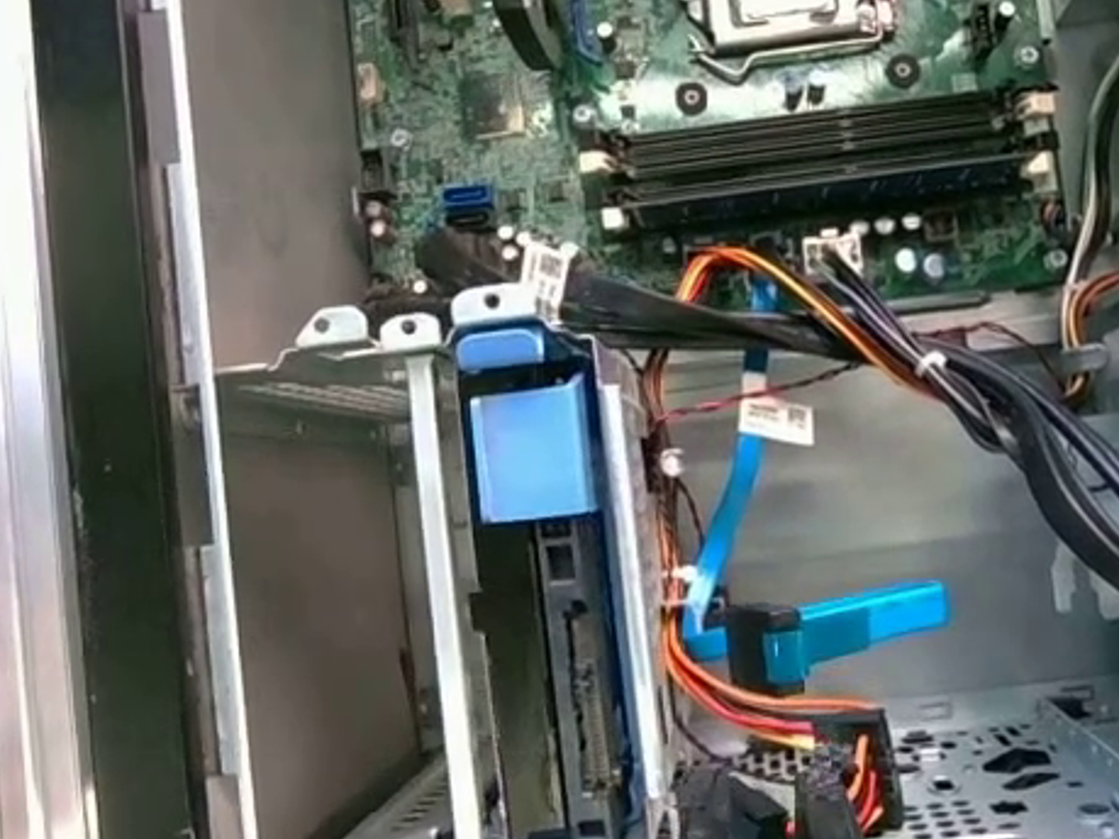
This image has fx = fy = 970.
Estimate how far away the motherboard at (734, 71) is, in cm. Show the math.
True size ≈ 24.3 cm
Edge pixels: (357, 71), (1047, 71)
Apparent size = 1047 - 357 = 690 px
Depth = focal length · true size / apparent size = 970 · 24.3 / 690 = 34.2 cm
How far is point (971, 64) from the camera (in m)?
0.336
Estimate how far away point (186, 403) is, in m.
0.189
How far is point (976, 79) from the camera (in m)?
0.336
